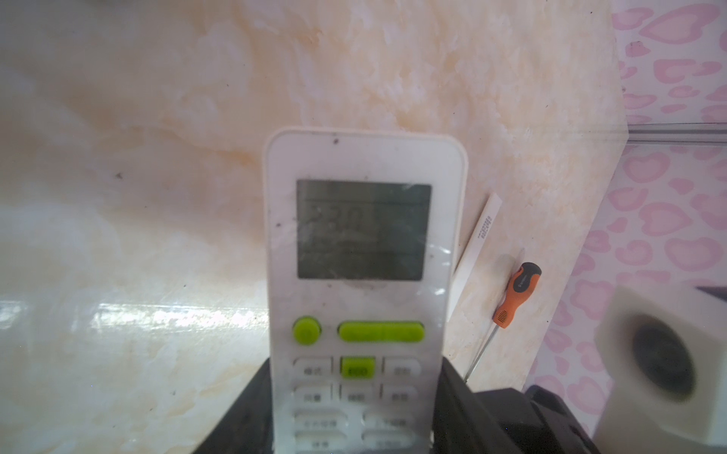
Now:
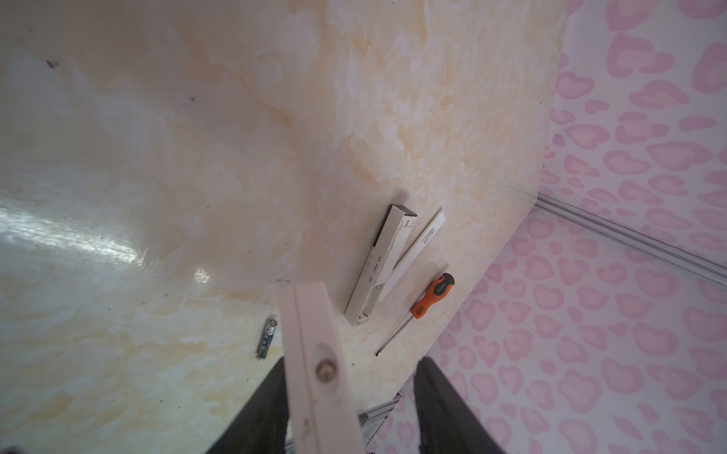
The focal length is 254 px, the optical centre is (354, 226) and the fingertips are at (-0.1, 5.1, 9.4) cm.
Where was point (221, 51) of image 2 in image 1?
[132, 110]
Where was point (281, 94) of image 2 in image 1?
[226, 131]
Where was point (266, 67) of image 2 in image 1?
[194, 108]
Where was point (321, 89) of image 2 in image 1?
[275, 108]
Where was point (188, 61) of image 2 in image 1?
[95, 137]
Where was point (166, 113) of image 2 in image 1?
[94, 202]
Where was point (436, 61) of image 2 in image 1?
[418, 18]
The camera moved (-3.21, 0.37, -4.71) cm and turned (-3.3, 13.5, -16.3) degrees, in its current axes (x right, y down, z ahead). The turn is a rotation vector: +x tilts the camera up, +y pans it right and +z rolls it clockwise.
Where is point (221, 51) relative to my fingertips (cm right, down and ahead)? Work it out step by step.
Match in image 1: (132, 110)
Lens distortion: small
Corrected for the turn = (132, 110) rotated by (3.3, -13.5, 16.3) degrees = (48, -32)
Shift in x = 48 − 221 = -173 px
Pixels from centre = 48 − 354 = -306 px
Depth = (focal length × move right − pixels from centre × move ahead) / shift = (254 × (-3.21) − (-306) × (-4.71)) / (-173) = (-815.34 − 1441.26) / (-173) = -2256.6 / (-173) = 13.0 cm
Right of the camera ≈ -6.7 cm
Down from the camera ≈ -8.4 cm
From the fingertips = (right, down, depth) − fingertips = (-6.7, -8.4, 13.0) − (-0.1, 5.1, 9.4) = (-6.6, -13.5, 3.6) cm
Between the fingers? no
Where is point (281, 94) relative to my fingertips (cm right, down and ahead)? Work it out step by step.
Match in image 1: (226, 131)
Lens distortion: small
Corrected for the turn = (226, 131) rotated by (3.3, -13.5, 16.3) degrees = (177, 50)
Shift in x = 177 − 281 = -104 px
Pixels from centre = 177 − 354 = -177 px
Depth = (focal length × move right − pixels from centre × move ahead) / shift = (254 × (-3.21) − (-177) × (-4.71)) / (-104) = (-815.34 − 833.67) / (-104) = -1649.01 / (-104) = 15.9 cm
Right of the camera ≈ -4.5 cm
Down from the camera ≈ -7.8 cm
From the fingertips = (right, down, depth) − fingertips = (-4.5, -7.8, 15.9) − (-0.1, 5.1, 9.4) = (-4.4, -12.9, 6.5) cm
Between the fingers? no
